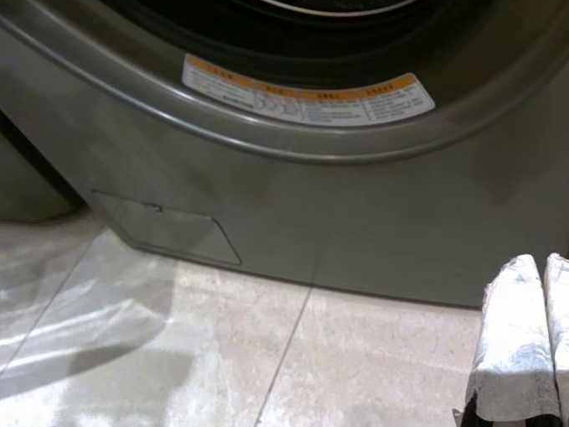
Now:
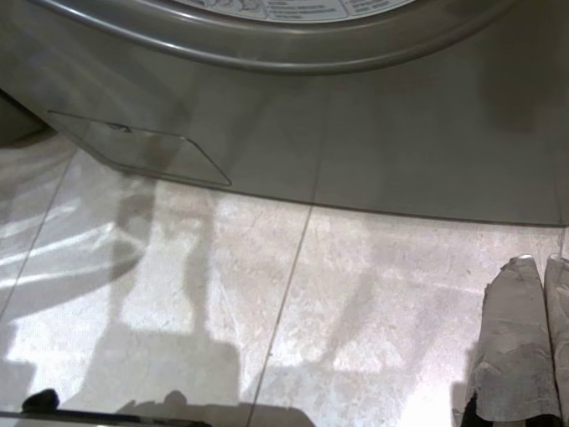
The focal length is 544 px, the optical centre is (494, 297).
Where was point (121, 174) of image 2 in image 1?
[138, 253]
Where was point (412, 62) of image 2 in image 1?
[419, 158]
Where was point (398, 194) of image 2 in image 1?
[393, 277]
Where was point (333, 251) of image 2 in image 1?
[327, 328]
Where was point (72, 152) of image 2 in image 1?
[98, 231]
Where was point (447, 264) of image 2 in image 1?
[433, 344]
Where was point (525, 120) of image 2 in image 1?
[508, 211]
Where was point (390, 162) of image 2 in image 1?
[389, 246]
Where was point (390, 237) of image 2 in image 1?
[381, 318]
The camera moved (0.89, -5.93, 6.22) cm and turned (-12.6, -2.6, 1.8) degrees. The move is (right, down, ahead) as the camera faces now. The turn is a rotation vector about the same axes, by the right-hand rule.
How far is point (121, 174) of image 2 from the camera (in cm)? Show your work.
In image 1: (138, 253)
Lens distortion: small
With the camera's turn undone = (138, 253) rotated by (12.6, 2.6, -1.8) degrees = (156, 143)
Parallax in x = 156 - 121 = 35 px
Pixels from centre = 156 - 494 = -338 px
Depth = (focal length * move right - pixels from centre * move ahead) / parallax = (544 * 0.89 - (-338) * 6.22) / 35 = (484.16 - (-2102.36)) / 35 = 2586.52 / 35 = 73.9 cm
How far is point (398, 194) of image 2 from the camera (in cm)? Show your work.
In image 1: (393, 277)
Lens distortion: small
With the camera's turn undone = (393, 277) rotated by (12.6, 2.6, -1.8) degrees = (413, 158)
Parallax in y = 158 - 194 = -36 px
Pixels from centre = 158 - 297 = -139 px
Depth = (focal length * move down - pixels from centre * move ahead) / parallax = (544 * (-5.93) - (-139) * 6.22) / (-36) = (-3225.92 - (-864.58)) / (-36) = -2361.34 / (-36) = 65.6 cm
